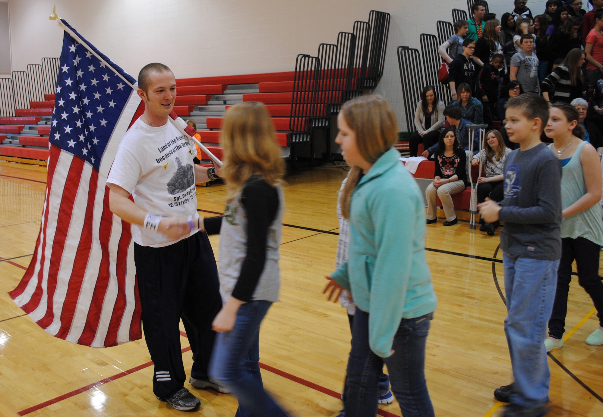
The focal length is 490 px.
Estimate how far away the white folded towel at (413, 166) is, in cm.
660.9
